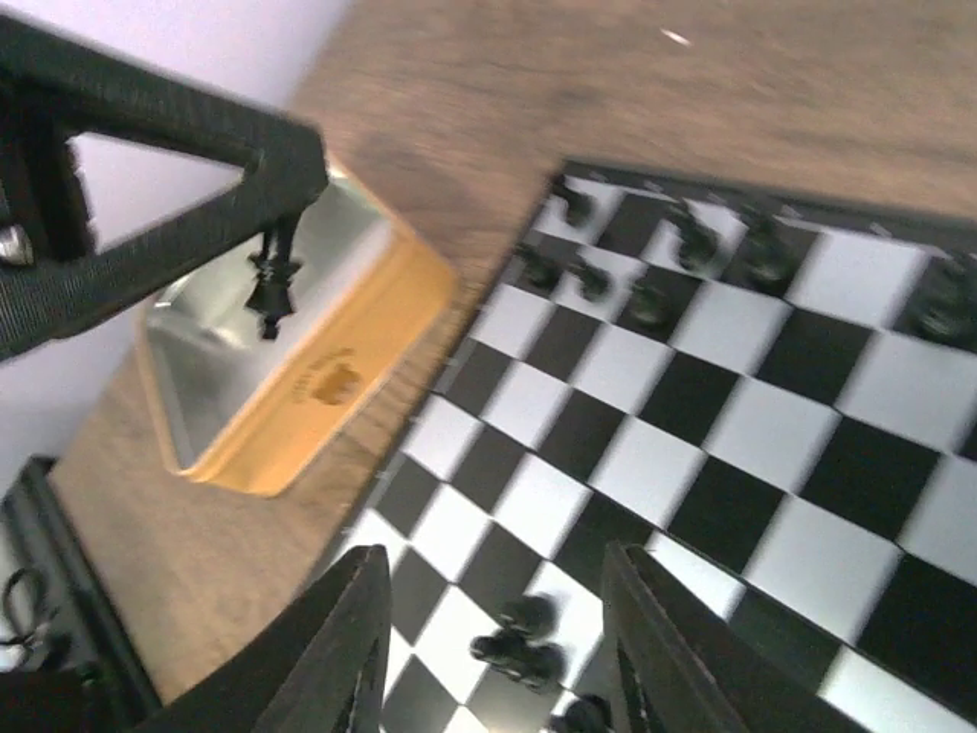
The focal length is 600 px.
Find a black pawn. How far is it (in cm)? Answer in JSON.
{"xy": [577, 205], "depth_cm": 27.9}
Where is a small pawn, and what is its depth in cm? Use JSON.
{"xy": [596, 281], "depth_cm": 25.8}
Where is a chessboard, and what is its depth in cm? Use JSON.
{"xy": [718, 374], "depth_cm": 22.1}
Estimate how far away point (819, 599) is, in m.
0.178
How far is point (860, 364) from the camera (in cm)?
19.7
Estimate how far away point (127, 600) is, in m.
0.393
